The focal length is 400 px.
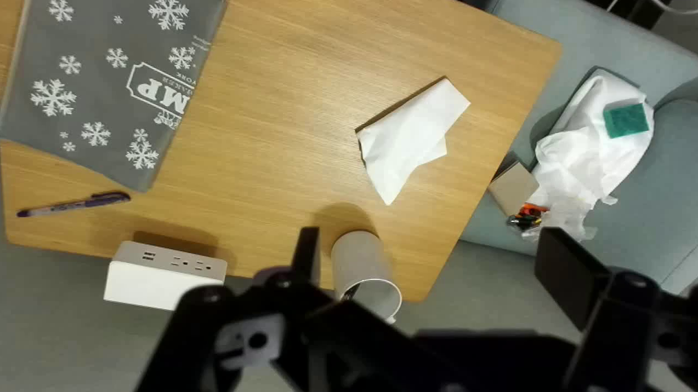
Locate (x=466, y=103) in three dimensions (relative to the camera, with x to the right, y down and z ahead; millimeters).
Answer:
(159, -126, 544)

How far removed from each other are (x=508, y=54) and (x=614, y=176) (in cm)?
59.2

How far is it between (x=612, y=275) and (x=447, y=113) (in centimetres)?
44.8

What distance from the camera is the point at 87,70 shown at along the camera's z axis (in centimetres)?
45.6

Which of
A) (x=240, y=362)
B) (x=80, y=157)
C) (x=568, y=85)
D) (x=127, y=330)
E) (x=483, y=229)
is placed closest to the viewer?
(x=240, y=362)

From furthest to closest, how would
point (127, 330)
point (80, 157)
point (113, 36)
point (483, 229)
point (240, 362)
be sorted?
1. point (483, 229)
2. point (127, 330)
3. point (80, 157)
4. point (113, 36)
5. point (240, 362)

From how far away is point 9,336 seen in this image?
54.9cm

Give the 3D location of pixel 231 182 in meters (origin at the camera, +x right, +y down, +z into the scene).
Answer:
(-0.163, -0.019, 0.561)

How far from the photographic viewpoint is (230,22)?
45.4 cm

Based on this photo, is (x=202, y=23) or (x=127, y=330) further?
(x=127, y=330)

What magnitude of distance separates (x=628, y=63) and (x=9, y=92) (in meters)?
1.062

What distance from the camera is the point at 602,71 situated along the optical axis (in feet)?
2.774

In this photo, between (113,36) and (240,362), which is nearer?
(240,362)

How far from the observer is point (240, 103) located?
0.503 meters

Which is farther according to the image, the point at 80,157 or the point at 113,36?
the point at 80,157

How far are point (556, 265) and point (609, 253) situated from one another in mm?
974

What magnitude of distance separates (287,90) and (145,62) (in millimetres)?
162

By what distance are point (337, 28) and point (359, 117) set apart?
114mm

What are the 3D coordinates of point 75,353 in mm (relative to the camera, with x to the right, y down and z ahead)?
(-379, 219, 562)

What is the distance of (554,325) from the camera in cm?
99.3

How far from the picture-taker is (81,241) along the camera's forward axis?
577mm

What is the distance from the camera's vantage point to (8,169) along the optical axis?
50.6 centimetres

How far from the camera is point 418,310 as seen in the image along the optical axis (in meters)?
0.862
